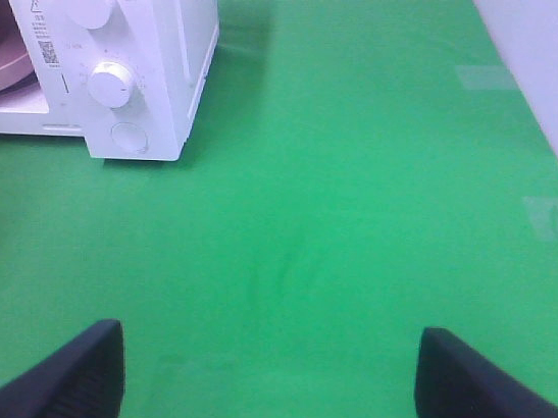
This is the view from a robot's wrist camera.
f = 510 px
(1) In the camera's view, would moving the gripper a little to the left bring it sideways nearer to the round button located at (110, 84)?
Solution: yes
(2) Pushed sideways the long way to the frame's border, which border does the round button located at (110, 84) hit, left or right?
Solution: right
